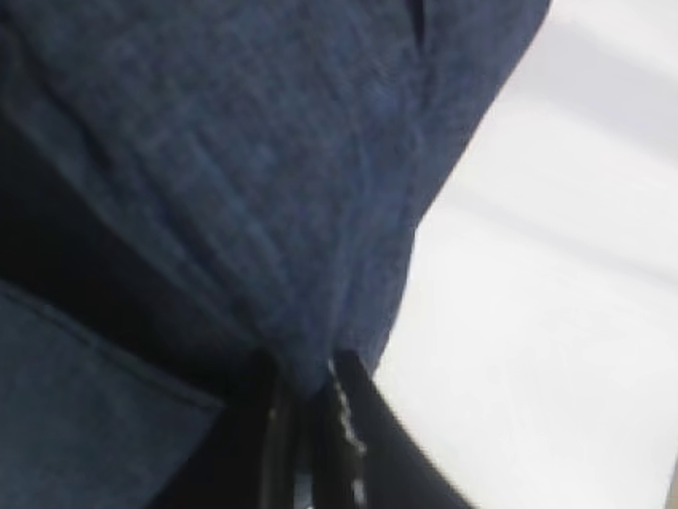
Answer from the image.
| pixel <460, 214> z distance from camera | 12.1 inches. |
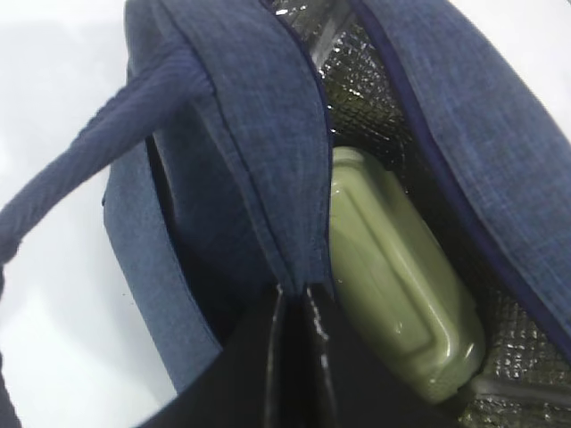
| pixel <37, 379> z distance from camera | 8.8 inches. |
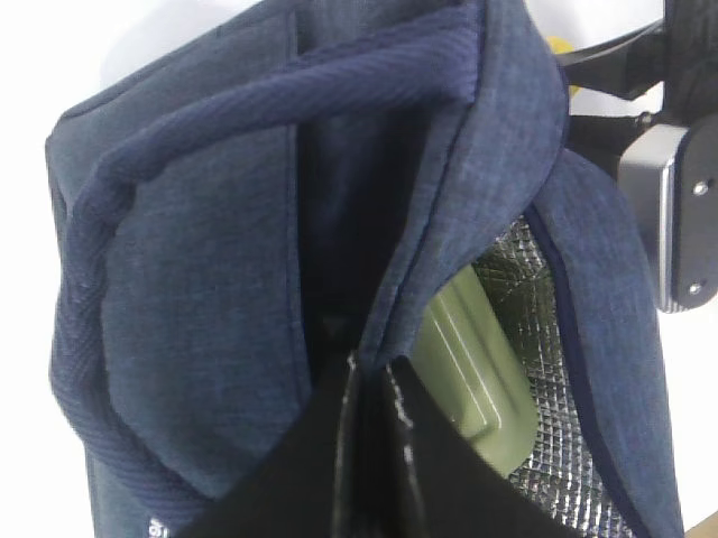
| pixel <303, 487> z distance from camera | 3.0 inches. |
